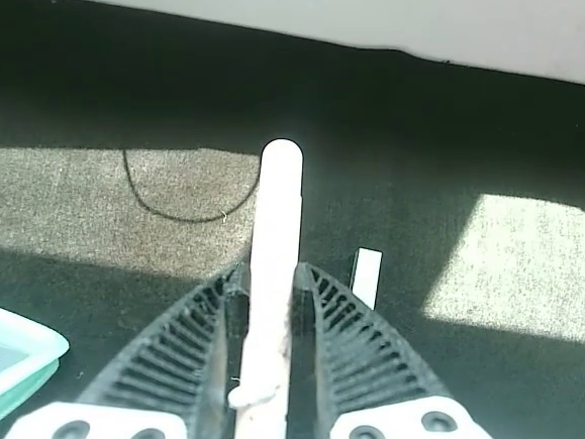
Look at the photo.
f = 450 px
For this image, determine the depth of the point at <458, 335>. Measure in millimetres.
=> 317 millimetres
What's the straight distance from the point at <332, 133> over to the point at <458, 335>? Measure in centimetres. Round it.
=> 18 centimetres
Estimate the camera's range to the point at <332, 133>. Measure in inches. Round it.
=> 14 inches
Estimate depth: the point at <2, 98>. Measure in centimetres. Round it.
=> 36 centimetres
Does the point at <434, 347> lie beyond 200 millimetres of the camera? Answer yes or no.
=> yes
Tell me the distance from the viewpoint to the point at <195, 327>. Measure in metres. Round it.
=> 0.11 metres
